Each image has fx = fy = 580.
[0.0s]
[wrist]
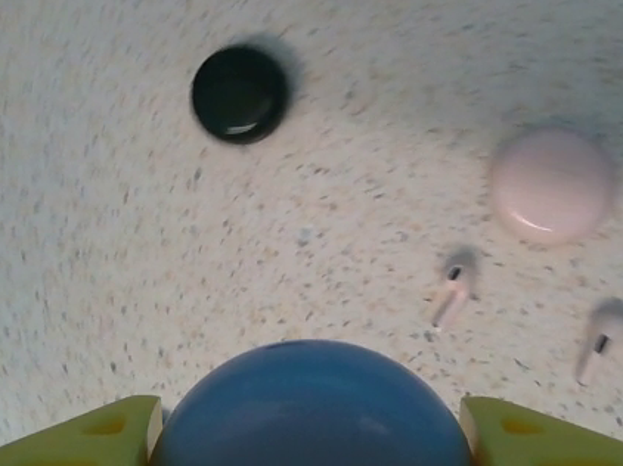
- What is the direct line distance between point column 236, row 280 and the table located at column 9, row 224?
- About 13.7 cm.
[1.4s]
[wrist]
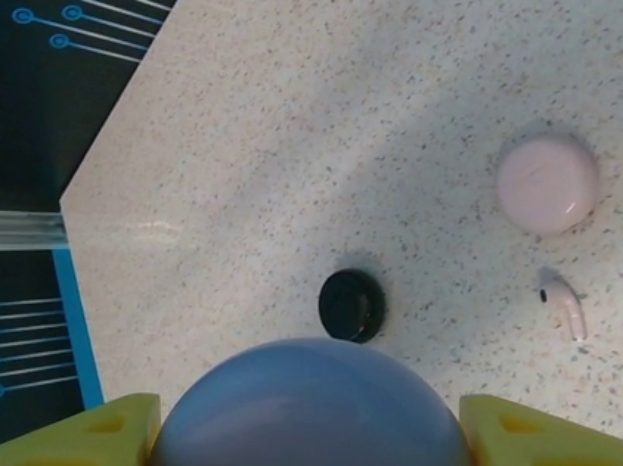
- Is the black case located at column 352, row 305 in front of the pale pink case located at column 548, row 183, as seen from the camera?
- No.
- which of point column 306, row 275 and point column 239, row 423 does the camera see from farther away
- Point column 306, row 275.
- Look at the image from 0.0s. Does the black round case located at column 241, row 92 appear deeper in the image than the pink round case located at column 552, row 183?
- Yes.
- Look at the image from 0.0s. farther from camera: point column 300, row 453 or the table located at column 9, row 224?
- The table located at column 9, row 224.
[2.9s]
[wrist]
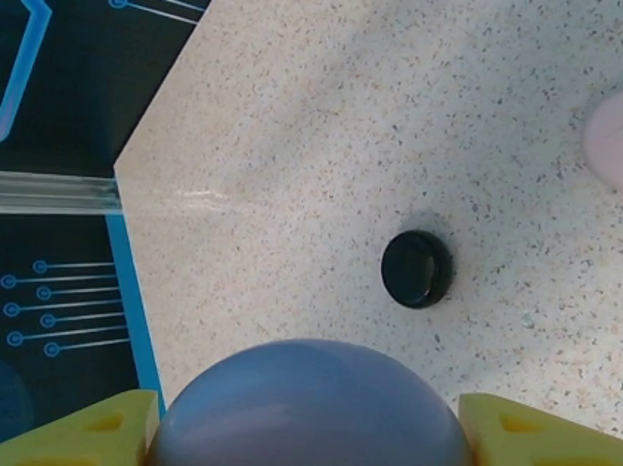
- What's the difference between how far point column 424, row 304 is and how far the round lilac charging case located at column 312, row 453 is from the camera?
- About 27.9 cm.
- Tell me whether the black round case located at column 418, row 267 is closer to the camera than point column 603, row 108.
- No.
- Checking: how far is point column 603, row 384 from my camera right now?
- About 28.6 cm.
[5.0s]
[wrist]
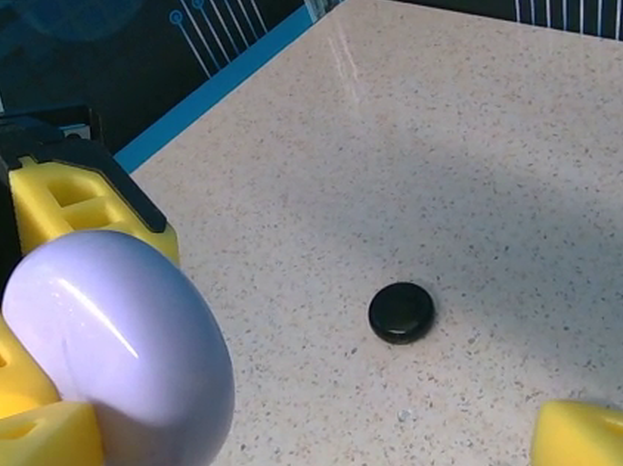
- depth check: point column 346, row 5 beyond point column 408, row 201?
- Yes.
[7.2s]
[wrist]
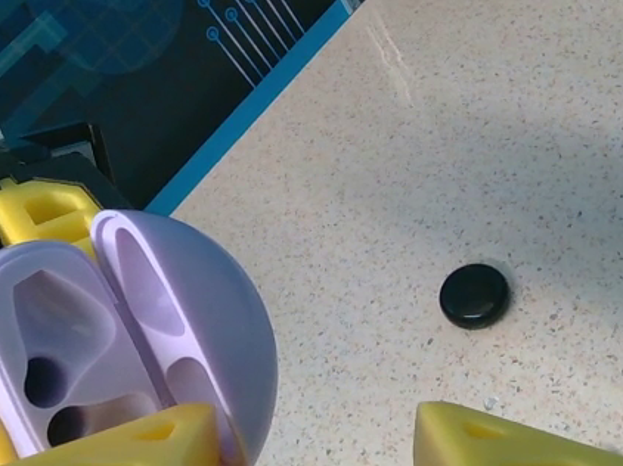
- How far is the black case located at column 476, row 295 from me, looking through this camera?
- About 40.0 cm.
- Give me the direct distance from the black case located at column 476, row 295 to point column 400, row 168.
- About 17.8 cm.
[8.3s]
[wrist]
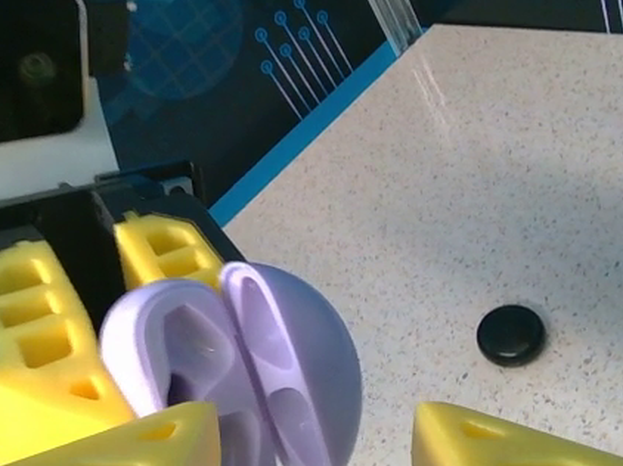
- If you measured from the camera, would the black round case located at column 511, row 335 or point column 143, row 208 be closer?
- Point column 143, row 208.
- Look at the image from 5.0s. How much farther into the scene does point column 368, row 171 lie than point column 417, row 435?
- About 17.7 cm.
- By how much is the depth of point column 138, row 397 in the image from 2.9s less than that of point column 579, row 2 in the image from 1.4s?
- 19.3 cm.
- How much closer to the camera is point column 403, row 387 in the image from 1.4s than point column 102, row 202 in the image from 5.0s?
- 5.3 cm.
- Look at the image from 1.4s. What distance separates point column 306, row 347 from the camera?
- About 8.7 cm.
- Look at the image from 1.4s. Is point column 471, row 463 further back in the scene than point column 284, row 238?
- No.
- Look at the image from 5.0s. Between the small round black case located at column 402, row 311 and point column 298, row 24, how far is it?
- About 56.4 cm.
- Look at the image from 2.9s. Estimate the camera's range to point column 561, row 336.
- About 30.2 cm.
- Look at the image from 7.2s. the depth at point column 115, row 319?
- About 9.1 cm.
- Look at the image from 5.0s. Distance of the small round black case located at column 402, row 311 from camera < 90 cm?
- Yes.
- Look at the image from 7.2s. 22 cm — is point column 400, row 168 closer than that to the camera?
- No.
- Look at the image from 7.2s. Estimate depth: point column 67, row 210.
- About 13.1 cm.
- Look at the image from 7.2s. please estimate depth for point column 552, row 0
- About 57.4 cm.
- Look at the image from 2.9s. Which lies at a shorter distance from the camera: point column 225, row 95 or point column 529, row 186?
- Point column 529, row 186.
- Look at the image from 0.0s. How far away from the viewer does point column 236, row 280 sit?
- About 27.9 cm.
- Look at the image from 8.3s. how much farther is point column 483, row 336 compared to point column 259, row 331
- About 32.1 cm.
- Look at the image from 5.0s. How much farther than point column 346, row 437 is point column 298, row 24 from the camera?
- About 45.0 cm.
